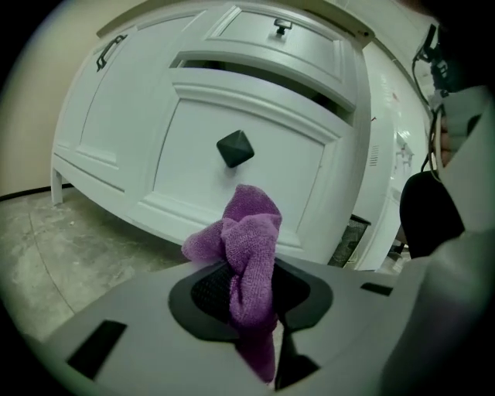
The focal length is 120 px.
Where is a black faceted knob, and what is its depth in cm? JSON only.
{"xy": [233, 148], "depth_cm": 10.8}
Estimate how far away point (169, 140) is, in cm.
11.8
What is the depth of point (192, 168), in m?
0.13
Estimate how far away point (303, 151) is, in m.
0.13
